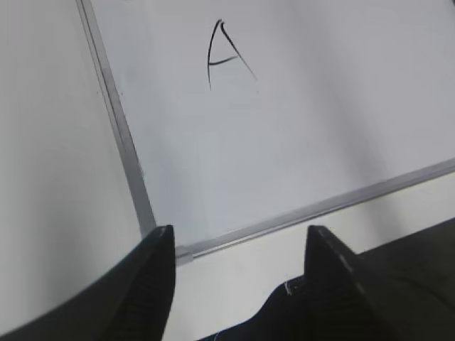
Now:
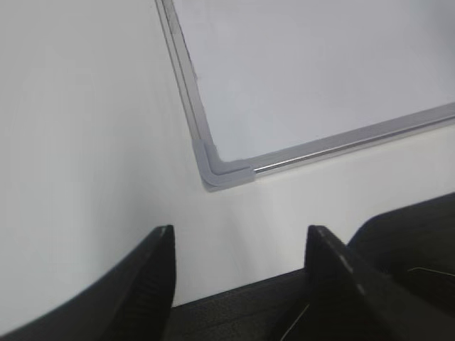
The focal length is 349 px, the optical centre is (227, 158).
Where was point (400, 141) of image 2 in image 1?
[302, 225]
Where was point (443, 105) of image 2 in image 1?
[333, 196]
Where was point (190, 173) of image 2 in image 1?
hidden
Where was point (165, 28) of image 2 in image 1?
[114, 124]
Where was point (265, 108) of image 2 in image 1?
[201, 199]
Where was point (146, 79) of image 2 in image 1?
[98, 173]
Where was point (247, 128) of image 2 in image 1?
[187, 218]
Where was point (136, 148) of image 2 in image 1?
[92, 238]
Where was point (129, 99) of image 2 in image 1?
[84, 192]
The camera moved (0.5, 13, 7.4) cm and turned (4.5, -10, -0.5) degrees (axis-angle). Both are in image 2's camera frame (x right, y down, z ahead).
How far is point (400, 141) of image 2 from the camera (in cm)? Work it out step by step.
In image 1: (302, 225)
Lens distortion: small
With the camera's turn undone = (302, 225) rotated by (-4.5, 10, 0.5) degrees = (370, 260)
Disparity in y = 260 - 141 = 119 px
Pixels from centre = 260 - 158 = 102 px
Depth = (focal length * move down - pixels from centre * move ahead) / disparity = (349 * 13 - 102 * 7.4) / 119 = (4537 - 754.8) / 119 = 3782.2 / 119 = 31.8 cm
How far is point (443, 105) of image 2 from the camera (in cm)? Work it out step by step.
In image 1: (333, 196)
Lens distortion: small
With the camera's turn undone = (333, 196) rotated by (-4.5, 10, 0.5) degrees = (405, 229)
Disparity in y = 229 - 105 = 124 px
Pixels from centre = 229 - 158 = 71 px
Depth = (focal length * move down - pixels from centre * move ahead) / disparity = (349 * 13 - 71 * 7.4) / 124 = (4537 - 525.4) / 124 = 4011.6 / 124 = 32.4 cm
